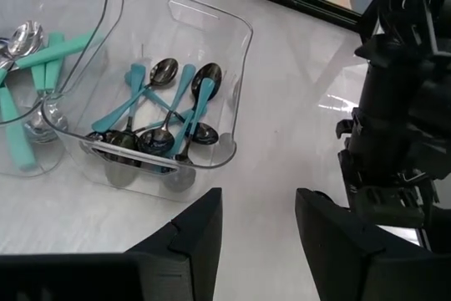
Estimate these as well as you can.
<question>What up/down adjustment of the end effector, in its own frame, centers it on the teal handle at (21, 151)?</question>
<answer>Down 1.5 inches</answer>
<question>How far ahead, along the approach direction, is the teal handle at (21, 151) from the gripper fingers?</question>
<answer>6.6 inches</answer>
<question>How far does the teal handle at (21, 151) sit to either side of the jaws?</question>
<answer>Left 9.3 inches</answer>
